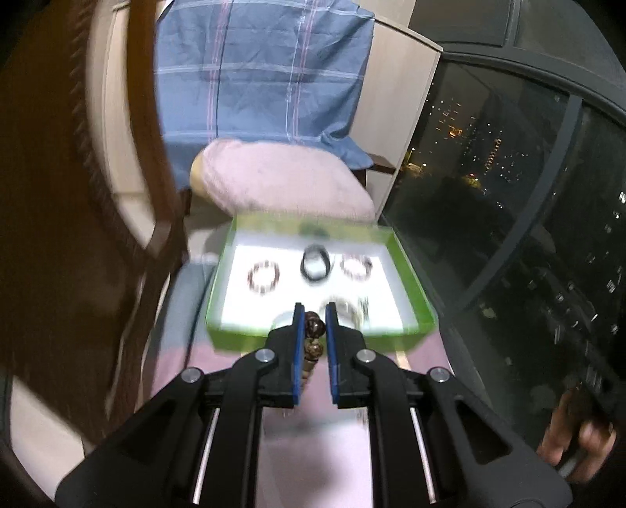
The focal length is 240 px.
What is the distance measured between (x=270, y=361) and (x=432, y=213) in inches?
43.05

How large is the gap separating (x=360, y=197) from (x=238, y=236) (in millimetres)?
264

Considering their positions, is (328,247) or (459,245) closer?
(328,247)

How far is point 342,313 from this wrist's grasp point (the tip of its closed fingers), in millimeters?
192

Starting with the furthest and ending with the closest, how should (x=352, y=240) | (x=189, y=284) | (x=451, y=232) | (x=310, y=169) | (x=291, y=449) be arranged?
(x=451, y=232) > (x=310, y=169) > (x=352, y=240) > (x=189, y=284) > (x=291, y=449)

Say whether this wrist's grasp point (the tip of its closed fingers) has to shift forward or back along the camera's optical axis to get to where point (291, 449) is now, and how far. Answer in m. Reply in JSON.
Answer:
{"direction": "forward", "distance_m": 0.056}

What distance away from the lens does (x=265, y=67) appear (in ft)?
2.348

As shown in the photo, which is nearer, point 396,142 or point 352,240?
point 352,240

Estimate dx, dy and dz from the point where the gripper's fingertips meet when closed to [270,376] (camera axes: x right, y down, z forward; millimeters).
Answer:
(-13, 6, -63)

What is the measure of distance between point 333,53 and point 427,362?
103.8 cm

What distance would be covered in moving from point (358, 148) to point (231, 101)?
21.54 inches

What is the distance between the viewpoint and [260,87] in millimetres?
763

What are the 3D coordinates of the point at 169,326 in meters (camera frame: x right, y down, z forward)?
(-0.171, 0.094, 0.240)

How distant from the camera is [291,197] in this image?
0.419 m

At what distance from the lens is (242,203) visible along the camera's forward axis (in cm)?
40.1

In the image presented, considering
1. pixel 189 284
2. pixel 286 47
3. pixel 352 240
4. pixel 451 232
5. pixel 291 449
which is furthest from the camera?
pixel 451 232

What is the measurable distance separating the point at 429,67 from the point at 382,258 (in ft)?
3.432

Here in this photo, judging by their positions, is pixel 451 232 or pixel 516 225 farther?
pixel 451 232

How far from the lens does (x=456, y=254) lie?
33.11 inches

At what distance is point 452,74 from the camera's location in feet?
2.465

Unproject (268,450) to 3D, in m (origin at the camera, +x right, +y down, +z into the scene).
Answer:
(-0.045, 0.210, 0.180)

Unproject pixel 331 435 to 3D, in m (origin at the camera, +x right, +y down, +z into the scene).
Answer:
(0.021, 0.207, 0.206)

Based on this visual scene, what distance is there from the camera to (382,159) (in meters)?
0.958

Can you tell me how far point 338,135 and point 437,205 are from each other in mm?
534

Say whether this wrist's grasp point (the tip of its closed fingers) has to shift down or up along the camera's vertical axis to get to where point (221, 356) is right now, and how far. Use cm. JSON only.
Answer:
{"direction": "down", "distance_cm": 9.6}

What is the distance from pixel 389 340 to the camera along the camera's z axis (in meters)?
0.260

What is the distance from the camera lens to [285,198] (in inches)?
16.27
